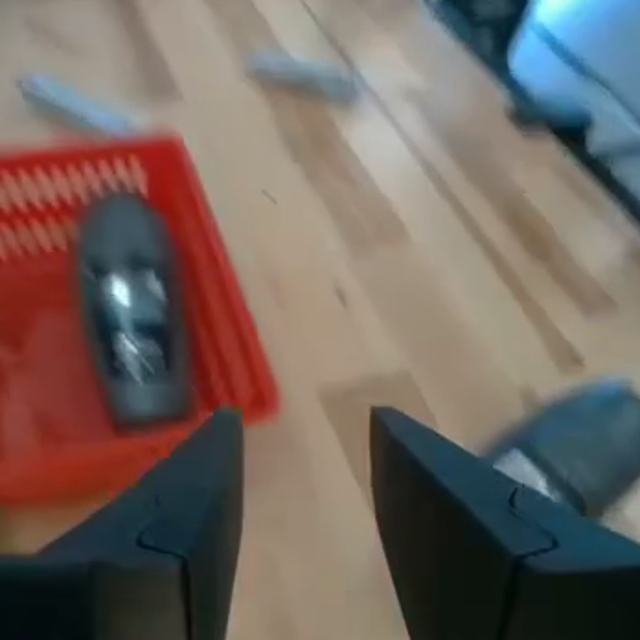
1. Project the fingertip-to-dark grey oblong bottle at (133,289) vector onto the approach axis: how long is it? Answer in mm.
137 mm
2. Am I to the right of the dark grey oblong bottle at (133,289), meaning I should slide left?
yes
